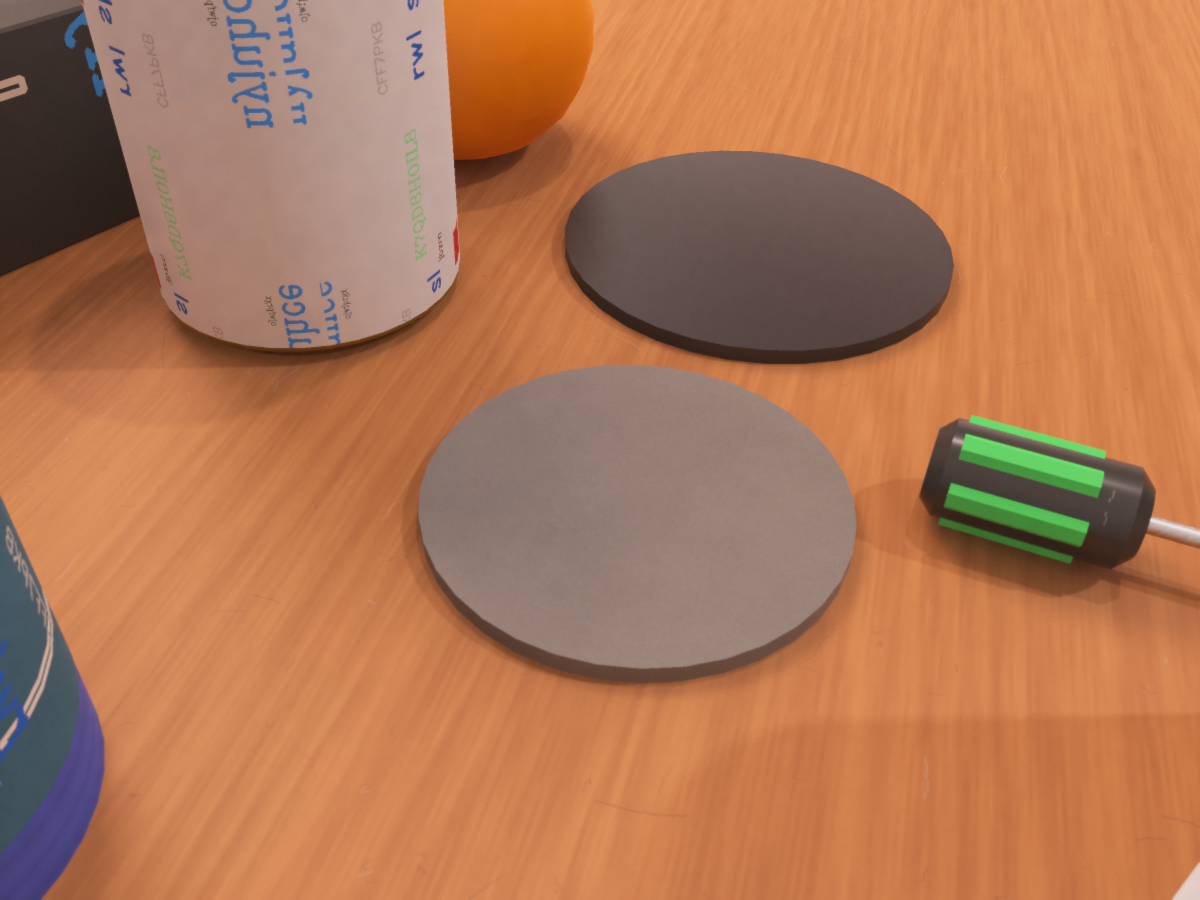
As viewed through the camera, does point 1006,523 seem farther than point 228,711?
Yes

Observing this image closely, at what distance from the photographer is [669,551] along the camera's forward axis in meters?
0.211

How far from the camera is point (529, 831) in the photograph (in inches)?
6.73

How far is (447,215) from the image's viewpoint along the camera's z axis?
0.265 meters

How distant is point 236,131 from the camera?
221 mm

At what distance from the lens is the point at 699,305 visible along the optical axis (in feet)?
0.901

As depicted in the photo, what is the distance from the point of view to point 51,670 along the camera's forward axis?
0.158 m

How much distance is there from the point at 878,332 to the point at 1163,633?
9.6 centimetres

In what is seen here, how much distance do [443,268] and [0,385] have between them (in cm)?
10.3

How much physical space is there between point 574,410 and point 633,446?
0.017 metres

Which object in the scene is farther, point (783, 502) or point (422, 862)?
point (783, 502)

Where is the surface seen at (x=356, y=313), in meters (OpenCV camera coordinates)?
(-0.055, -0.031, 0.254)

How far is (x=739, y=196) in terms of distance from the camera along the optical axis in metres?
0.318

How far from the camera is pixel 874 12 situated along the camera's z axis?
44.5 cm

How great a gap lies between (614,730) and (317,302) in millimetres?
121

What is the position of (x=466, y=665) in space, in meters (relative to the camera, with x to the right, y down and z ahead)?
(-0.023, 0.038, 0.194)

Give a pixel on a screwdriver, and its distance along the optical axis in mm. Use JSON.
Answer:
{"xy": [1042, 494], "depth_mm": 206}

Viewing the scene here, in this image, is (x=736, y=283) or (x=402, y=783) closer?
(x=402, y=783)
